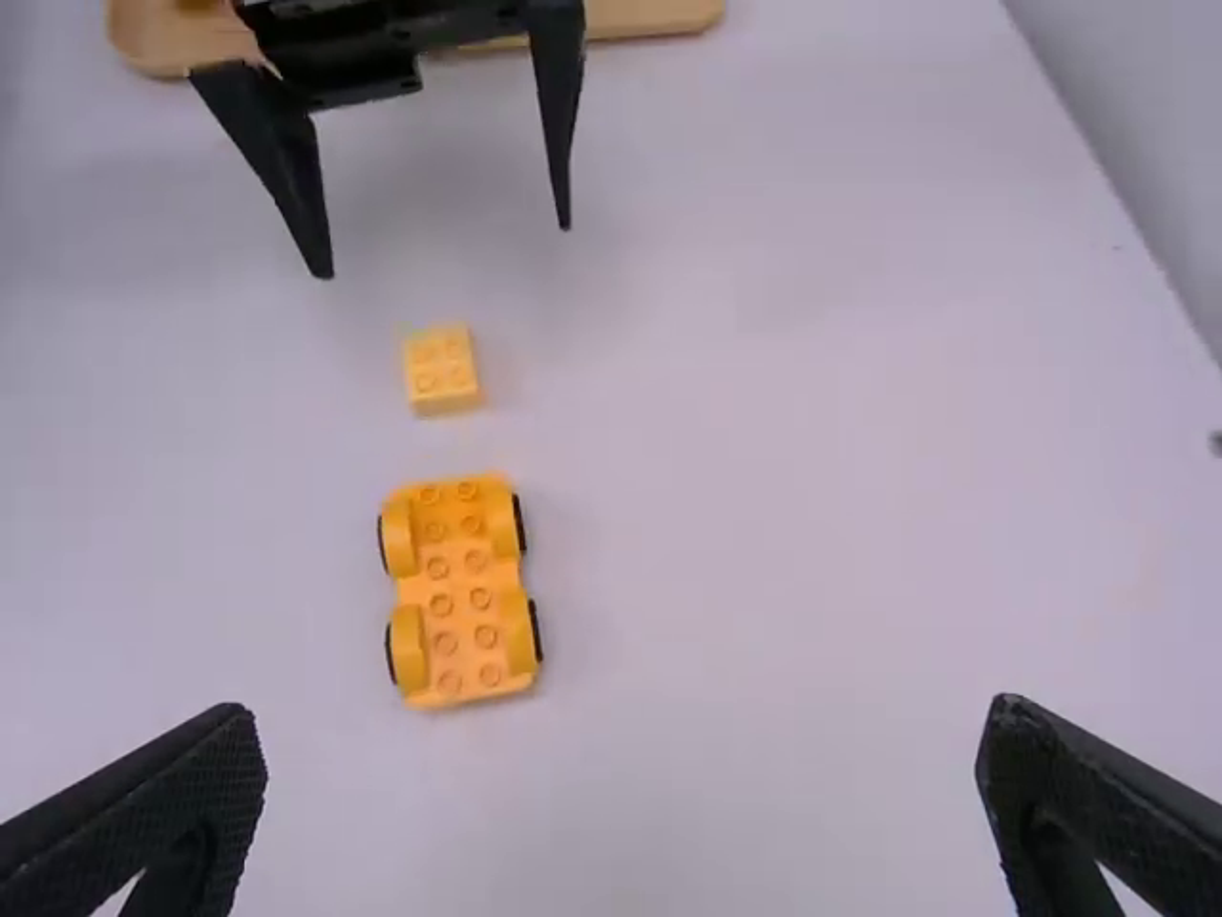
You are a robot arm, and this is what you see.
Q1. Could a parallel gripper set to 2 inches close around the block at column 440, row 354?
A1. Yes

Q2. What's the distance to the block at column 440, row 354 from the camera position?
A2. 357 millimetres

